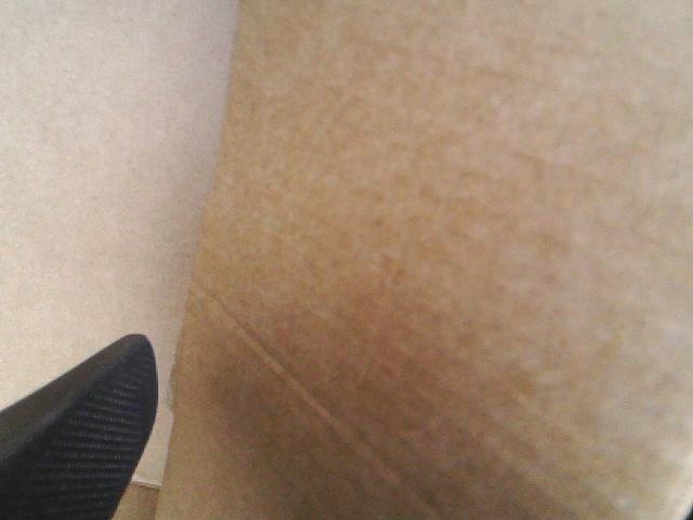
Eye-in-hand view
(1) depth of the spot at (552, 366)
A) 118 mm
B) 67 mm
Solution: B)
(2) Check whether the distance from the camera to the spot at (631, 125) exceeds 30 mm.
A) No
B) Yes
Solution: B)
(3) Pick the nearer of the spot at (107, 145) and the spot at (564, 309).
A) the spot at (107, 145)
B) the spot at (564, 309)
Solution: B)
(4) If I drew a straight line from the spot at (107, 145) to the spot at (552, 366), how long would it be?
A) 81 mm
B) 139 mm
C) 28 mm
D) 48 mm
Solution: B)
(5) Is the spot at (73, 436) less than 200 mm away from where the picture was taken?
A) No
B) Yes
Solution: B)
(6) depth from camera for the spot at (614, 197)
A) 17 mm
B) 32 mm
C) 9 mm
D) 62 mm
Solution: D)
